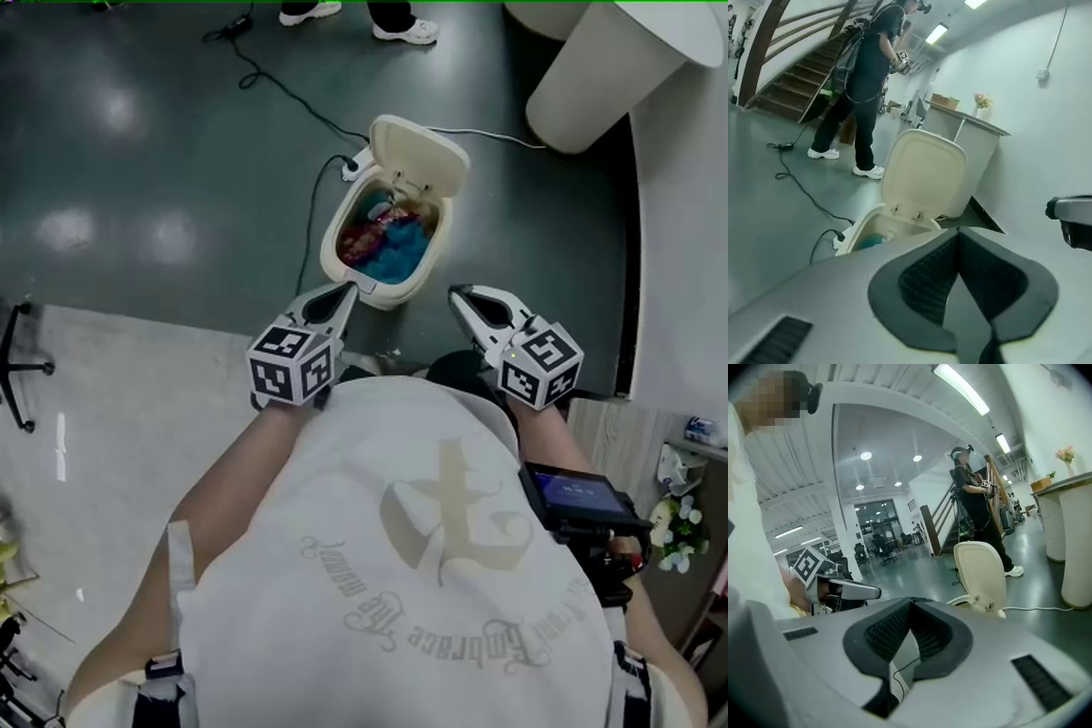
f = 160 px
- How far is the spot at (1035, 229) located from the spot at (822, 169)?
1) 124.8 inches
2) 61.9 inches
- 2)
- How much distance separates the camera from the spot at (1020, 58)?
1) 82.6 inches
2) 39.1 inches
3) 18.5 inches
4) 174.5 inches
- 2)
- How far apart are the spot at (1006, 74) and the spot at (868, 165) in real space, point to point?
1) 35.7 inches
2) 65.9 inches
- 2)
- Please report the distance between the lens and the spot at (868, 165).
1) 9.2 inches
2) 54.5 inches
3) 30.1 inches
4) 16.6 inches
- 2)
- Is the spot at (1006, 74) or is the spot at (1035, 229) the farther one from the camera?
1) the spot at (1035, 229)
2) the spot at (1006, 74)
- 2)
- Pick the nearer of the spot at (970, 209) and the spot at (1042, 78).
1) the spot at (970, 209)
2) the spot at (1042, 78)
- 2)
- Depth estimate for the spot at (822, 169), please.
1) 28.6 inches
2) 48.9 inches
- 2)
